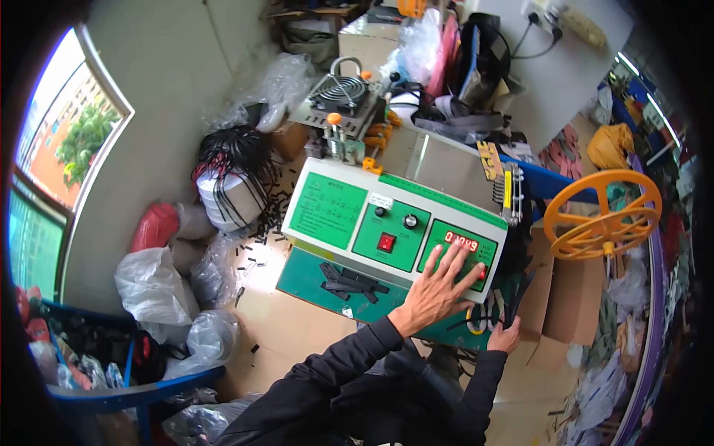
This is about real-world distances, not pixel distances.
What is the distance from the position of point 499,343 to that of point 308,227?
480 mm

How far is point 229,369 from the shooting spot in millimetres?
945

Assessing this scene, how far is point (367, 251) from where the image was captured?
388 mm

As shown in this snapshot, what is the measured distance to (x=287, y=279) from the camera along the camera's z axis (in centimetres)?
49.8

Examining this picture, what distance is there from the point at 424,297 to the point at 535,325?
25.26 inches

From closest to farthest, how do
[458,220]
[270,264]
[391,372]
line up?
[458,220] → [391,372] → [270,264]

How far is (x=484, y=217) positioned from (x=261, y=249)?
116.7 cm

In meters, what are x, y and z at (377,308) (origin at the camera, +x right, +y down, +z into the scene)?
(0.039, 0.175, 0.484)

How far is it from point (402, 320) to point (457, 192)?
77.7 centimetres

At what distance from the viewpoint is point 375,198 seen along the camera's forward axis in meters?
0.392

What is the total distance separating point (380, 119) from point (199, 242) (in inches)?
48.23

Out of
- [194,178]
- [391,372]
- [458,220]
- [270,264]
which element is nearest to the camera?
[458,220]

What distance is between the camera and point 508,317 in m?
0.412

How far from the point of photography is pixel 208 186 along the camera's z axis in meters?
0.928

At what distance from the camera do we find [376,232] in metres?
0.387

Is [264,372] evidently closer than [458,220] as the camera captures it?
No

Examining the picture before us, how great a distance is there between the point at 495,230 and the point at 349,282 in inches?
12.66

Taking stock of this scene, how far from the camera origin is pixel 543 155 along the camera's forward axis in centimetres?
81.3

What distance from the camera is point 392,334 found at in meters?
0.350

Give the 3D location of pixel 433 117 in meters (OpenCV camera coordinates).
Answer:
(0.194, -0.293, 0.527)

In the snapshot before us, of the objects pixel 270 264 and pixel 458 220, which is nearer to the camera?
pixel 458 220

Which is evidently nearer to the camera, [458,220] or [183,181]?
[458,220]

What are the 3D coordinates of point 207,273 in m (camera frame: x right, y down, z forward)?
(-0.846, 0.245, 1.052)
